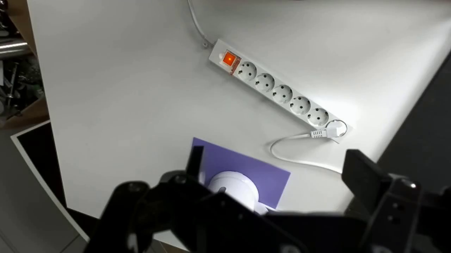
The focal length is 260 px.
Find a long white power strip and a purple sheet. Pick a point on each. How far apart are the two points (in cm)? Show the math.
Long white power strip: at (227, 58), depth: about 53.0 cm
Purple sheet: at (221, 160), depth: about 66.9 cm
Difference across the image: about 22.8 cm
Depth difference = 66.9 - 53.0 = 13.9 cm
Straight-line distance = sqrt(difference across the image^2 + depth difference^2) = sqrt(22.8^2 + 13.9^2) = 26.7 cm
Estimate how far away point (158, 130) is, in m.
0.692
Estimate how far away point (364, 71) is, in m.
0.499
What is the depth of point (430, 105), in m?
0.483
